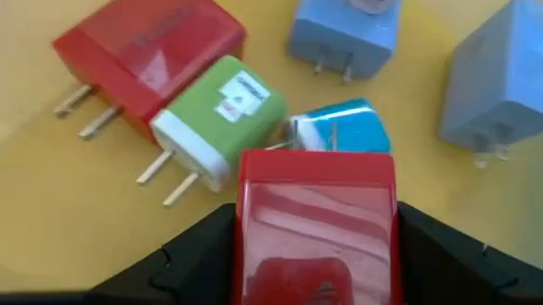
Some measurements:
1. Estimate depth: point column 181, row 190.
13.6 centimeters
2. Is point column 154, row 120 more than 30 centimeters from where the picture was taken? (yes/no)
No
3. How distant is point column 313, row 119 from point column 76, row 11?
11.9 centimeters
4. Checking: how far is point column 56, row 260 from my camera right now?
13.1 centimeters
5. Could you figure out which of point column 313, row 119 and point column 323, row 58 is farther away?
Point column 323, row 58
